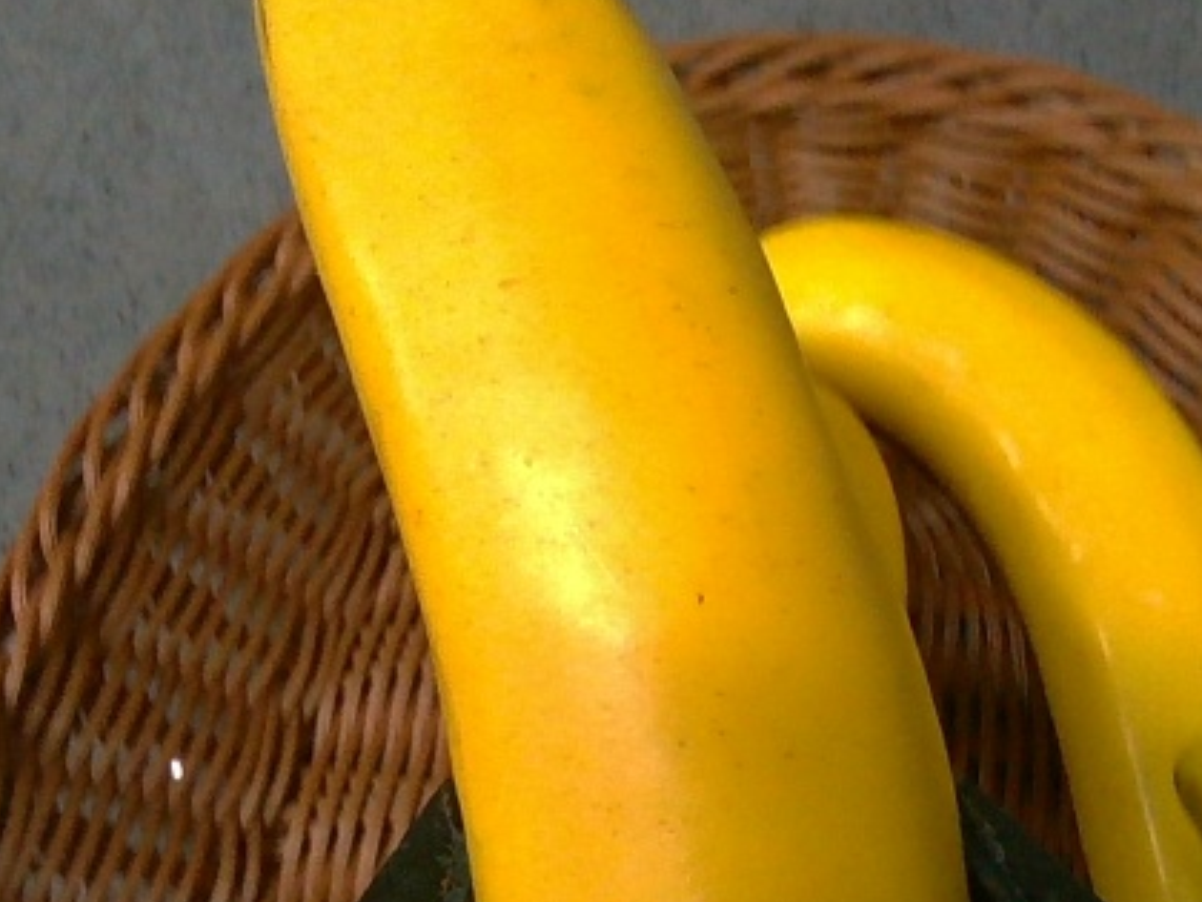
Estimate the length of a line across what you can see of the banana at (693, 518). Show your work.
Actual size ≈ 3.2 cm
Endpoints: (416, 576), (844, 487)
Size in pixels = √((844 - 416)² + (576 - 487)²) = 437 px
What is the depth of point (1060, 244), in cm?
22.6
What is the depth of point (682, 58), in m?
0.228
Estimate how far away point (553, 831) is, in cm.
7.5
